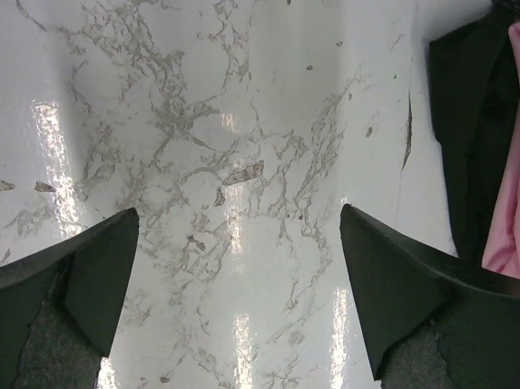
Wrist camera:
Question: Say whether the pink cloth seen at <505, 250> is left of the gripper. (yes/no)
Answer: no

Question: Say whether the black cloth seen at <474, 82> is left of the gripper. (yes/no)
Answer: no

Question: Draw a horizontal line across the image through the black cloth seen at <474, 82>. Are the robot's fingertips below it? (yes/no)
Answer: Yes.

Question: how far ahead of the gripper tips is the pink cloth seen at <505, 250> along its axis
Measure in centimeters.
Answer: 3.6 cm.

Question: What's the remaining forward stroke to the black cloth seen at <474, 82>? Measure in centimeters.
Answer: The black cloth seen at <474, 82> is 9.6 cm ahead.

